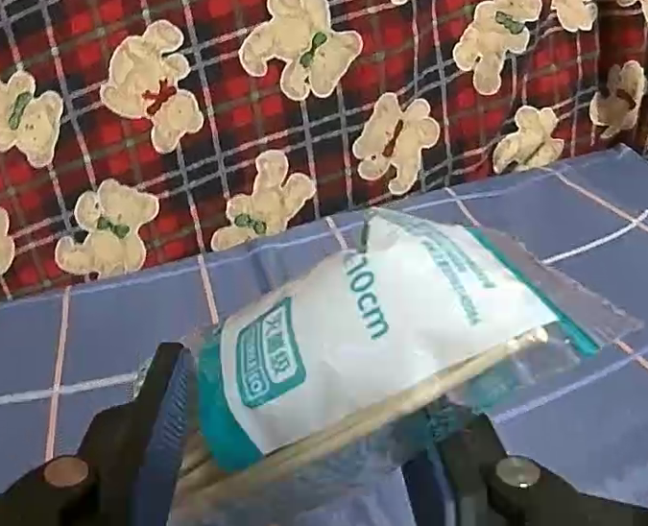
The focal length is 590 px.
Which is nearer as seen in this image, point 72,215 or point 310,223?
point 72,215

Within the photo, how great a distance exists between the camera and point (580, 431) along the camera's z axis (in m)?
0.22

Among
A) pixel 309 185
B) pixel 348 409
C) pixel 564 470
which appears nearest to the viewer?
pixel 348 409

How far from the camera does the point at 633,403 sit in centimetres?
22.6

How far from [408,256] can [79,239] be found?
31.6cm

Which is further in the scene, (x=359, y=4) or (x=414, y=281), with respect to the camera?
(x=359, y=4)

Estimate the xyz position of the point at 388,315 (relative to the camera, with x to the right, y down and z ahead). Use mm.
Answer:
(10, 8, 90)

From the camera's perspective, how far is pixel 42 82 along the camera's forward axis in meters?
0.31

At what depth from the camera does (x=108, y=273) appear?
1.240ft

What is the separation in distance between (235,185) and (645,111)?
13.22 inches

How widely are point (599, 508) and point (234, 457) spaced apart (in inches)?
2.37

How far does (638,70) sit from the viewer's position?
0.40 meters

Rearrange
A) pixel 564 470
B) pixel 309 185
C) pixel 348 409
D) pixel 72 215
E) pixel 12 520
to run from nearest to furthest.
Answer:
pixel 12 520, pixel 348 409, pixel 564 470, pixel 72 215, pixel 309 185

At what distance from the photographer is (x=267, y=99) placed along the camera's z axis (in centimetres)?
35.7

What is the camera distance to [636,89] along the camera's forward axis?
41.2 cm

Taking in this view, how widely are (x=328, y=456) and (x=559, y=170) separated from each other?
1.304 ft

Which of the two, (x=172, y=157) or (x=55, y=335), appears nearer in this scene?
(x=55, y=335)

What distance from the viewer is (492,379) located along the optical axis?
8.5 centimetres

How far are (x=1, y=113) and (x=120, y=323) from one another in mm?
145

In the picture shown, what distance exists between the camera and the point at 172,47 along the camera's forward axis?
1.061 feet

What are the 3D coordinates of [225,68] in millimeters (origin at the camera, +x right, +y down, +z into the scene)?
(-59, -117, 339)

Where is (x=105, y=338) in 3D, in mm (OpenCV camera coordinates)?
(-121, 44, 312)

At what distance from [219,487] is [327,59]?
306mm
